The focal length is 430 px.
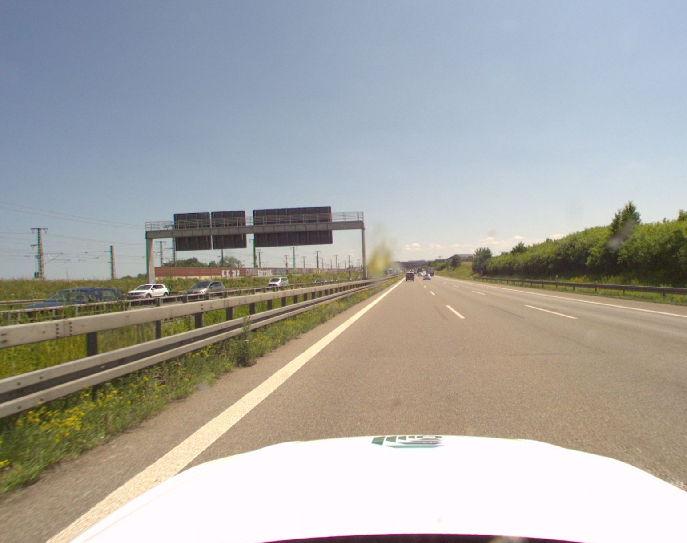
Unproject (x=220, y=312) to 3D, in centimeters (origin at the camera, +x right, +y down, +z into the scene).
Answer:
(-272, 92, 1036)

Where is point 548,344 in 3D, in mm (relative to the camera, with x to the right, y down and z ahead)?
(4429, 1562, 8775)

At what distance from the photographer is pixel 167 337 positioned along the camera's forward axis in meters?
6.84

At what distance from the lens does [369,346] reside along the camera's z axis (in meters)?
9.41

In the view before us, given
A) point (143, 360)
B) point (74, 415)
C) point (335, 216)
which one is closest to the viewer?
point (74, 415)

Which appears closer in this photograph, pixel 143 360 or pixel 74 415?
pixel 74 415

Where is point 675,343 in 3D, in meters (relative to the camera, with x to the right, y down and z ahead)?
(7.11, 1.52, 8.35)

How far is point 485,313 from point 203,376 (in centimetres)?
1226

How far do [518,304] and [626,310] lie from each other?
5360 mm

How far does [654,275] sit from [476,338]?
36969 millimetres

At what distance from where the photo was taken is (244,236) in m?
51.4

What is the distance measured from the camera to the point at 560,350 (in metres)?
8.07

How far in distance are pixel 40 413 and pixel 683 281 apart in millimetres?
40634

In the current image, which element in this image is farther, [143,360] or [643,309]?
[643,309]

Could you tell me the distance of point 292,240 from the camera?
166ft

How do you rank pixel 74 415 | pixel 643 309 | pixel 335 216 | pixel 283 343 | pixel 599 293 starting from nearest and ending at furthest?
pixel 74 415 < pixel 283 343 < pixel 643 309 < pixel 599 293 < pixel 335 216

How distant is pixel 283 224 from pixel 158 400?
4599 centimetres

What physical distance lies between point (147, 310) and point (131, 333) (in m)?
1.38

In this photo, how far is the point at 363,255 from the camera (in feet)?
157

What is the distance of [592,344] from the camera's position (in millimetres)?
8613

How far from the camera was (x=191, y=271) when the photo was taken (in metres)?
78.0

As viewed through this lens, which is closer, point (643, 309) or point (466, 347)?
point (466, 347)

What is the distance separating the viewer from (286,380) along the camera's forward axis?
21.7ft
